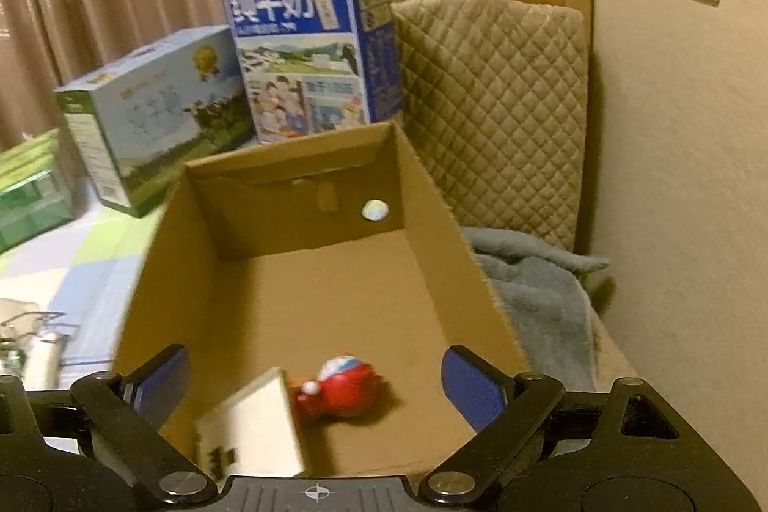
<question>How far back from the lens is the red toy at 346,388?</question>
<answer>Roughly 30.1 centimetres from the viewpoint.</answer>
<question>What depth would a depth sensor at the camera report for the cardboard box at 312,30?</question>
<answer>It's roughly 54.9 centimetres from the lens.</answer>
